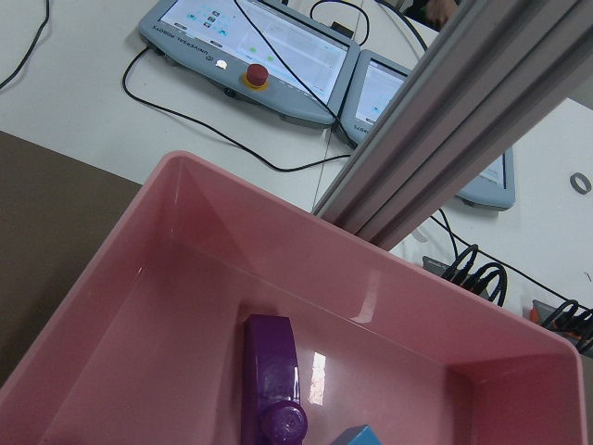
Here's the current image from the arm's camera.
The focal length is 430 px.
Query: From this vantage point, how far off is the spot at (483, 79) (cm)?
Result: 19.9 cm
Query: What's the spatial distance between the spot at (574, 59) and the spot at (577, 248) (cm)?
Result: 64.2 cm
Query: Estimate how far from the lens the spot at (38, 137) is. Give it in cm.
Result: 48.4 cm
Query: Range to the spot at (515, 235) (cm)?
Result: 67.7 cm
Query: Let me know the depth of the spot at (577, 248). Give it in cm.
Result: 71.4 cm
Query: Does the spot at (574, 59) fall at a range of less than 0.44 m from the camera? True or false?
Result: true
